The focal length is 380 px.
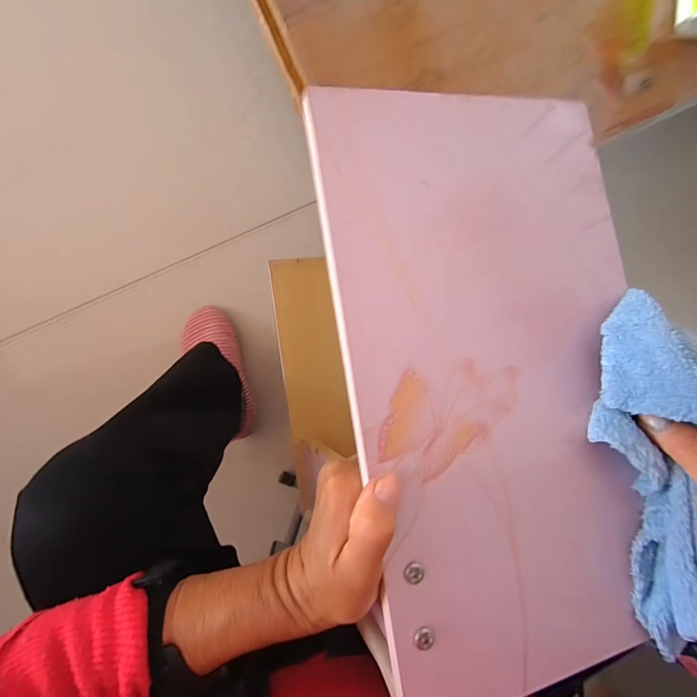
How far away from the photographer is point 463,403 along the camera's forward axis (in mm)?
216

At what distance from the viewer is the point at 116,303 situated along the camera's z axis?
651mm

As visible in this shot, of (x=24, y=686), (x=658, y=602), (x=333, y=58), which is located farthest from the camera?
(x=333, y=58)

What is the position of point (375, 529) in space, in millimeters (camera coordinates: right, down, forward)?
(12, 82, 175)

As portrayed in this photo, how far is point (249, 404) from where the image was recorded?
0.63 metres

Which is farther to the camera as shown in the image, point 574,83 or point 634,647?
point 574,83

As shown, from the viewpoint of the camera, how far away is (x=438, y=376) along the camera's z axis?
21.4 cm

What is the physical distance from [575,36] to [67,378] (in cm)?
86.1

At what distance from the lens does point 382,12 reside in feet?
1.01

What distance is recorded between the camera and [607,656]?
22.8 cm

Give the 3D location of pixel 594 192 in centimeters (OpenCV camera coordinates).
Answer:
(16.5, -10.5, 26.1)

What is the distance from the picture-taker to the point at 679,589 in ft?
0.69

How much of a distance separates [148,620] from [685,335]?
1.108ft

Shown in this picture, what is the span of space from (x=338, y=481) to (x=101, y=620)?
0.15 m

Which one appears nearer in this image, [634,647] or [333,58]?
[634,647]

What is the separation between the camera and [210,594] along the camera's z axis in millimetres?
223

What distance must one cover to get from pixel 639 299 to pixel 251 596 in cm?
28.9

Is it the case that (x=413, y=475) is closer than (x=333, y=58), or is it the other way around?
(x=413, y=475)

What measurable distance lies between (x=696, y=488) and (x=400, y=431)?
166 millimetres

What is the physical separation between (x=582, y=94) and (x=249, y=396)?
56.1 centimetres

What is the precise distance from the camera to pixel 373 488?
189 millimetres

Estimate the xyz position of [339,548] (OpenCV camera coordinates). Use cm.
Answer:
(-0.5, 9.9, 19.0)

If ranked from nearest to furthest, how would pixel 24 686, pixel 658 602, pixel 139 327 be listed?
1. pixel 24 686
2. pixel 658 602
3. pixel 139 327
